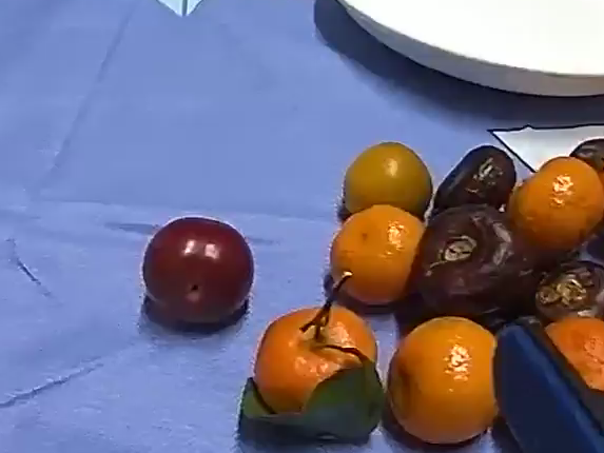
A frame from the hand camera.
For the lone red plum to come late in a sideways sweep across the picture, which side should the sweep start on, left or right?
Right
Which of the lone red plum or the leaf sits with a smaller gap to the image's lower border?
The leaf
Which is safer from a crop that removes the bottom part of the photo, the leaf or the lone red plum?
The lone red plum
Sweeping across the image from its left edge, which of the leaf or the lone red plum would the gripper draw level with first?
The lone red plum
